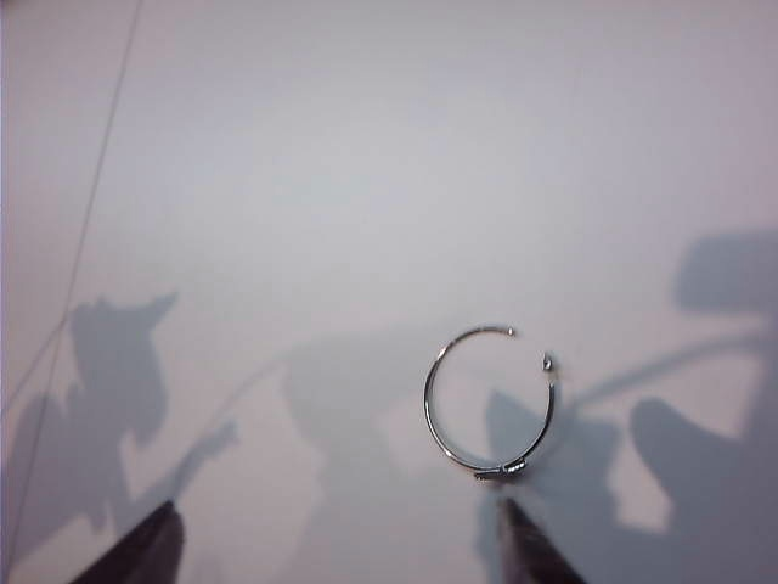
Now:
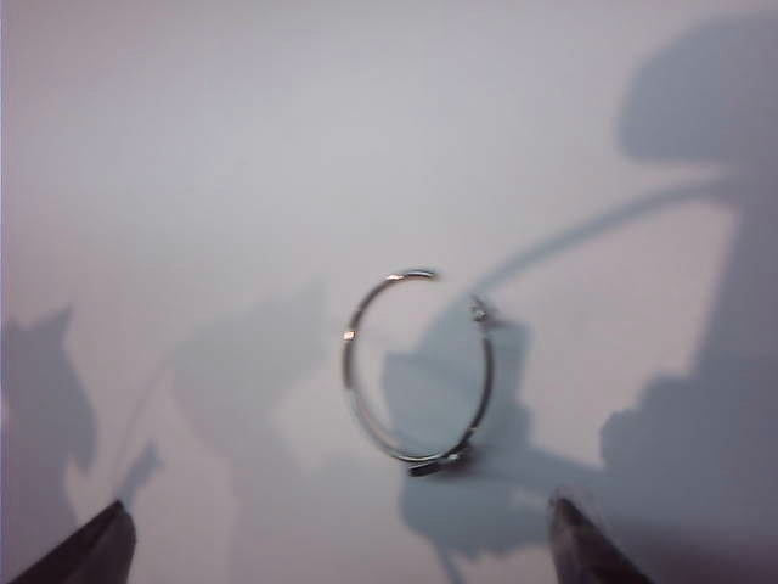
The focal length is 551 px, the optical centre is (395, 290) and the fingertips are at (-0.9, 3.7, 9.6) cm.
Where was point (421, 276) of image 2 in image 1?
[503, 331]
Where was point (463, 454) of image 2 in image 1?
[519, 469]
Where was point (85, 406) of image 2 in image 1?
[163, 386]
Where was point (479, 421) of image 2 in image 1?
[535, 446]
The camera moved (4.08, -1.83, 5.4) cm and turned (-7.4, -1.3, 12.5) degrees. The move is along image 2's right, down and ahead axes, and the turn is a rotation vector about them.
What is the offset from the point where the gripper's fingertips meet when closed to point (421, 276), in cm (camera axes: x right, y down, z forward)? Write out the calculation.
Match in image 1: (503, 331)
Lens distortion: small
Without the rotation = (503, 331) rotated by (7.4, 1.3, -12.5) degrees = (515, 234)
Parallax in x = 515 - 421 = 94 px
Pixels from centre = 515 - 395 = 120 px
Depth = (focal length * move right - pixels from centre * move ahead) / parallax = (551 * 4.08 - 120 * 5.4) / 94 = (2248.08 - 648) / 94 = 1600.08 / 94 = 17.0 cm
Right of the camera = (x - centre x) * depth / focal length = (421 - 395) * 17.0 / 551 = 0.8 cm
Down from the camera = (y - centre y) * depth / focal length = (276 - 290) * 17.0 / 551 = -0.4 cm
Offset = (right, down, depth) - fingertips = (0.8, -0.4, 17.0) - (-0.9, 3.7, 9.6) = (1.7, -4.1, 7.4) cm
Between the fingers? no
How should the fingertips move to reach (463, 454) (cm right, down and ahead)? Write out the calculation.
Match in image 1: (519, 469)
Lens distortion: small
Without the rotation = (519, 469) rotated by (7.4, 1.3, -12.5) degrees = (556, 363)
Parallax in x = 556 - 463 = 93 px
Pixels from centre = 556 - 395 = 161 px
Depth = (focal length * move right - pixels from centre * move ahead) / parallax = (551 * 4.08 - 161 * 5.4) / 93 = (2248.08 - 869.4) / 93 = 1378.68 / 93 = 14.8 cm
Right of the camera = (x - centre x) * depth / focal length = (463 - 395) * 14.8 / 551 = 1.8 cm
Down from the camera = (y - centre y) * depth / focal length = (454 - 290) * 14.8 / 551 = 4.4 cm
Offset = (right, down, depth) - fingertips = (1.8, 4.4, 14.8) - (-0.9, 3.7, 9.6) = (2.7, 0.7, 5.2) cm
Between the fingers? no
